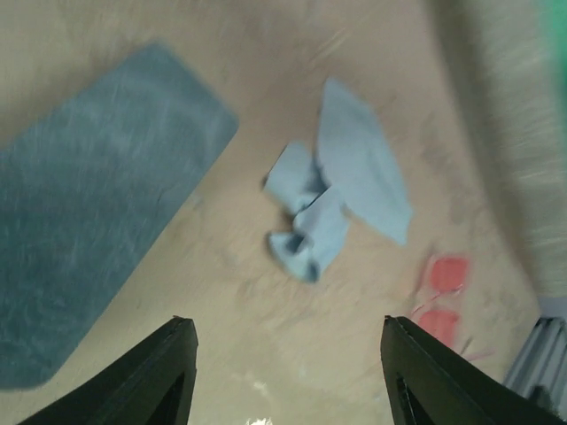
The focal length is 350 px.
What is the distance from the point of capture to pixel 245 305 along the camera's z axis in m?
0.21

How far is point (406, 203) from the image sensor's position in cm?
37.2

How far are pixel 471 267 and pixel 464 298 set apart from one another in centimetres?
5.7

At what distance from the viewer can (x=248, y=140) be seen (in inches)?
9.85

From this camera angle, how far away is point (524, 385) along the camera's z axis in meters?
0.45

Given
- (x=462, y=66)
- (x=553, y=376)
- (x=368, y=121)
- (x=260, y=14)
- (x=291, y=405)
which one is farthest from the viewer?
(x=462, y=66)

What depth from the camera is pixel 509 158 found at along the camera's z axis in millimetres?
631

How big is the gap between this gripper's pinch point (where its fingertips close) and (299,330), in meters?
0.14

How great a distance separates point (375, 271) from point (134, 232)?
22.0 centimetres

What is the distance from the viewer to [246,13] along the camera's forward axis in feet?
0.95

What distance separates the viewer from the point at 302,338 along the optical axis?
232 mm

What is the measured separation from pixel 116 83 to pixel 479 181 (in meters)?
0.57

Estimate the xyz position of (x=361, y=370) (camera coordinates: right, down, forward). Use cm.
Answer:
(5.7, 11.8, 26.0)

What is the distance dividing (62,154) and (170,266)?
7.8 centimetres

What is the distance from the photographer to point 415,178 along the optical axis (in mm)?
410

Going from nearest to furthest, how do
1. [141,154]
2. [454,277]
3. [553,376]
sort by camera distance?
[141,154] < [454,277] < [553,376]

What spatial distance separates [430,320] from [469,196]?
0.28 metres

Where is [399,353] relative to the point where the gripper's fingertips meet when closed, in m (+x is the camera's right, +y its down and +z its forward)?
(0.026, 0.000, -0.013)

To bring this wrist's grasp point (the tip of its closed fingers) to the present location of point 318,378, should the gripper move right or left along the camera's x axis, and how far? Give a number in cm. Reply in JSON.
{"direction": "right", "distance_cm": 2.1}

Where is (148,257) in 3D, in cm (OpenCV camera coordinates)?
(-7.1, 2.3, 18.0)

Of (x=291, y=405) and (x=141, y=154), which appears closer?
(x=141, y=154)

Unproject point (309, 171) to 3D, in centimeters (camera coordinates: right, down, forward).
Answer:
(2.0, -3.5, 28.4)

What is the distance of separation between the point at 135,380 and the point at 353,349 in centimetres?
22.5

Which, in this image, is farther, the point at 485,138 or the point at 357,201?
the point at 485,138

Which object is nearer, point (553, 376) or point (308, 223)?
point (308, 223)

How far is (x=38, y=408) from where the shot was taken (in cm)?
13.5

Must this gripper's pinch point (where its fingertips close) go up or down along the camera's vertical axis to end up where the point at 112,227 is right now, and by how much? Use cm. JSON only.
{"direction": "up", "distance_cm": 2.8}
